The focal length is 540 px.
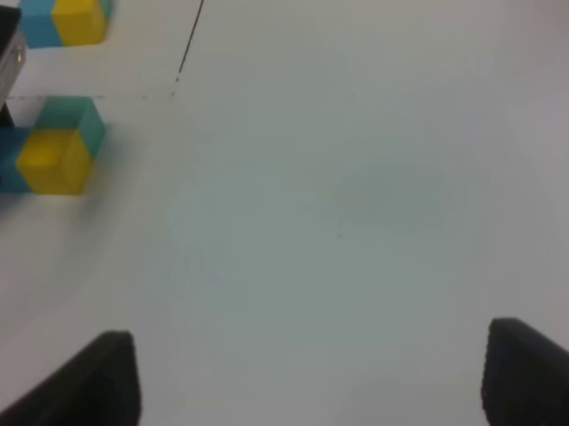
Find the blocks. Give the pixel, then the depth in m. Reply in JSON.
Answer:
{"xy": [52, 161], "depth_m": 0.425}

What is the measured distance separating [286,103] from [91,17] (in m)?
0.219

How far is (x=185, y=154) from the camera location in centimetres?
47.2

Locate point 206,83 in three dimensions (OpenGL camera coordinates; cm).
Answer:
(-7.6, 12.6, -52.8)

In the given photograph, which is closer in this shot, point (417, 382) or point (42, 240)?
point (417, 382)

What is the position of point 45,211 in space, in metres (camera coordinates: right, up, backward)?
(-0.193, 0.001, -0.443)

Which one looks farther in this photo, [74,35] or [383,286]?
[74,35]

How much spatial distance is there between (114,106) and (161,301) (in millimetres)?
221

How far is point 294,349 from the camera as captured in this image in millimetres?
358

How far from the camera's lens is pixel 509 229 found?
1.325 ft

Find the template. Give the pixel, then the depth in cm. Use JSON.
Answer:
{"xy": [64, 20], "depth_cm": 54.6}

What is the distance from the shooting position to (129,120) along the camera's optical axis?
0.503 metres

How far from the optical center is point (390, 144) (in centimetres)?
46.3

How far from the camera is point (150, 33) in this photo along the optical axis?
581 millimetres

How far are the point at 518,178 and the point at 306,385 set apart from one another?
235 mm

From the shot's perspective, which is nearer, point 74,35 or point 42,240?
point 42,240

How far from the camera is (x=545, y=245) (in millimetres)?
393

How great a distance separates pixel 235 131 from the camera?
485mm

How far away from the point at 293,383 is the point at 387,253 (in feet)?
0.385
